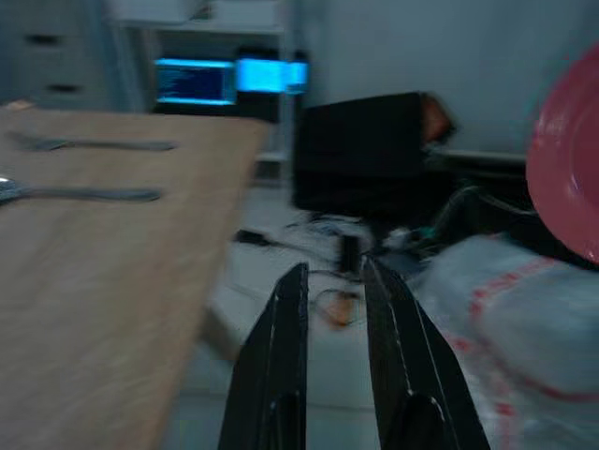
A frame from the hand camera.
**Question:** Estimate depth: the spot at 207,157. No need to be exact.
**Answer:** 468 mm

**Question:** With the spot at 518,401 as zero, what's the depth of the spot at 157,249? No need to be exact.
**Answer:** -578 mm

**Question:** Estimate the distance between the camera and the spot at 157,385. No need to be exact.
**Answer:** 260 mm

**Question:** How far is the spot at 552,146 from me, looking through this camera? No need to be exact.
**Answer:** 376 mm

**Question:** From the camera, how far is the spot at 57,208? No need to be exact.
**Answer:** 402 mm

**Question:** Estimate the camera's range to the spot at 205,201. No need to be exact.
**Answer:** 407 mm

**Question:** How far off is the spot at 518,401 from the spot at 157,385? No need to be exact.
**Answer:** 958 mm

